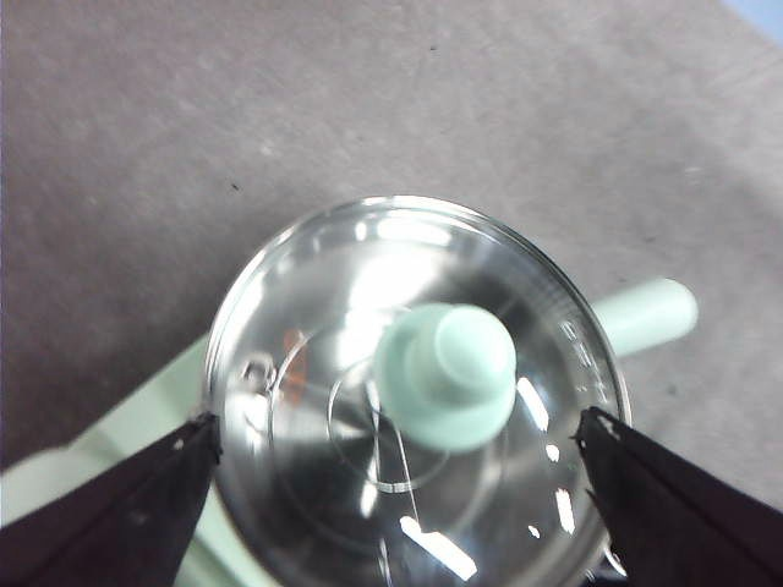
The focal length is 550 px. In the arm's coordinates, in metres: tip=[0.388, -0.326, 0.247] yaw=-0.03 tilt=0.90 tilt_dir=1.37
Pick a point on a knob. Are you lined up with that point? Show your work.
Knob: pixel (447, 373)
Spot straight below the gripper: (357, 494)
Offset right in the image: about 0.018 m
Offset up in the image: about 0.026 m
Image right, in the arm's axes = (cos(yaw), sin(yaw)) = (cos(-0.03), sin(-0.03)) = (1.000, -0.030)
Image up, in the arm's axes = (-sin(yaw), cos(yaw)) = (0.030, 1.000)
Move = offset right * image right + offset up * image up = 0.018 * (1.000, -0.030) + 0.026 * (0.030, 1.000) = (0.019, 0.025) m
Goal = tip + move = (0.388, -0.326) + (0.019, 0.025) = (0.407, -0.301) m
Length of the move = sqrt(0.019^2 + 0.025^2) = 0.031 m
Lined up (within 0.02 m)? 0.031 >= 0.02, so no
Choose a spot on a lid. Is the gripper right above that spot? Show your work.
Lid: pixel (416, 405)
Spot straight below the gripper: (357, 494)
Offset right in the image: about 0.013 m
Offset up in the image: about 0.021 m
Image right, in the arm's axes = (cos(yaw), sin(yaw)) = (cos(-0.03), sin(-0.03)) = (1.000, -0.030)
Image up, in the arm's axes = (-sin(yaw), cos(yaw)) = (0.030, 1.000)
Move = offset right * image right + offset up * image up = 0.013 * (1.000, -0.030) + 0.021 * (0.030, 1.000) = (0.014, 0.021) m
Goal = tip + move = (0.388, -0.326) + (0.014, 0.021) = (0.402, -0.305) m
Length of the move = sqrt(0.014^2 + 0.021^2) = 0.025 m
Lined up (within 0.02 m)? 0.025 >= 0.02, so no
